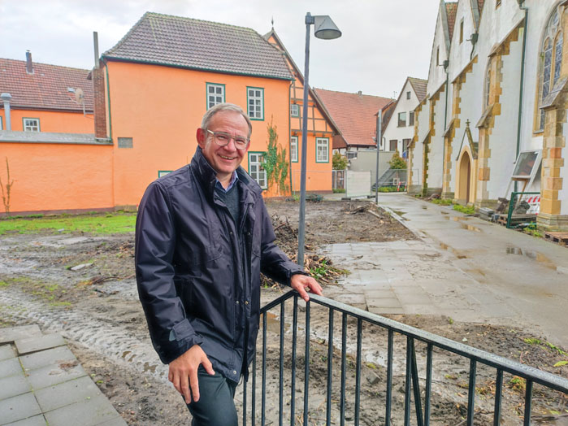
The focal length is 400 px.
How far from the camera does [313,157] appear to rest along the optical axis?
93.2ft

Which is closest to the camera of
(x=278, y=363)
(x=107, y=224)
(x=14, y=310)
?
(x=278, y=363)

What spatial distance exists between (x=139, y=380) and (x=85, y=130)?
3083 cm

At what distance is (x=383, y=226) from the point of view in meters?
14.4

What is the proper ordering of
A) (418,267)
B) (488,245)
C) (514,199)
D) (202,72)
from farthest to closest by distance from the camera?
(202,72) → (514,199) → (488,245) → (418,267)

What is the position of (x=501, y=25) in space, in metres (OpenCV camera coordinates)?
(9.27, -7.97, 17.09)

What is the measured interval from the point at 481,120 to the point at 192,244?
692 inches

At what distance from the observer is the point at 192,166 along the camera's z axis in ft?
6.98

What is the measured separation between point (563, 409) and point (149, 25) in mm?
25210

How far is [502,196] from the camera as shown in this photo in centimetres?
1665

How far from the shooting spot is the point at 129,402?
335 cm

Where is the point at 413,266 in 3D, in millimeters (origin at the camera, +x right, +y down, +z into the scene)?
(2675, 1102, 8307)

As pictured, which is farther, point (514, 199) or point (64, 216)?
point (64, 216)

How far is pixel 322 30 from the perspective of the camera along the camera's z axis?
26.9 feet

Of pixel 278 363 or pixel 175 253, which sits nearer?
pixel 175 253

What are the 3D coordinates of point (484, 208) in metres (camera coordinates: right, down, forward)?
(7.98, -0.18, 15.96)

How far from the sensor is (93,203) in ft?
67.2

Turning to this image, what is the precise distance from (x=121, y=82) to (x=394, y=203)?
1633 cm

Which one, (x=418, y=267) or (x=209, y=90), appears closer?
(x=418, y=267)

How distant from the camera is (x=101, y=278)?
293 inches

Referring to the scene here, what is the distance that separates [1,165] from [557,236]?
72.1ft

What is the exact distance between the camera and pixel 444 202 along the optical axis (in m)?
22.9

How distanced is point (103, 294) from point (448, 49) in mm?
26131
